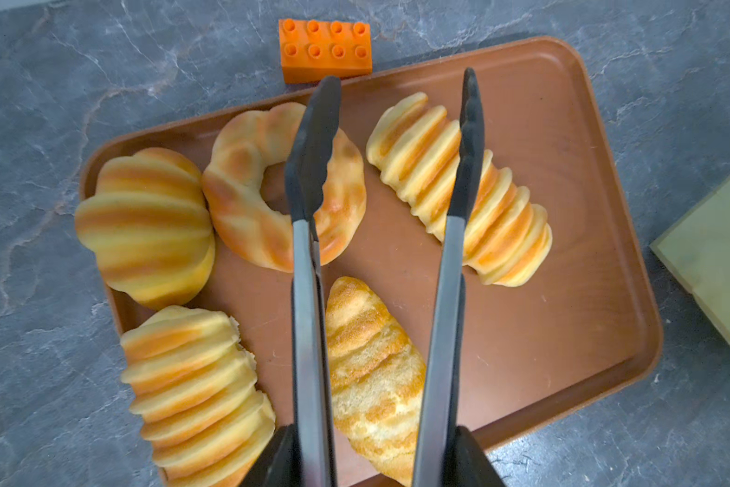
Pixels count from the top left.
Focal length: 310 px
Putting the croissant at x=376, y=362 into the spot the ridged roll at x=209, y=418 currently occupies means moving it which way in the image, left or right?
left
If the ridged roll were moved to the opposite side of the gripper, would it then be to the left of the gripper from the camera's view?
no
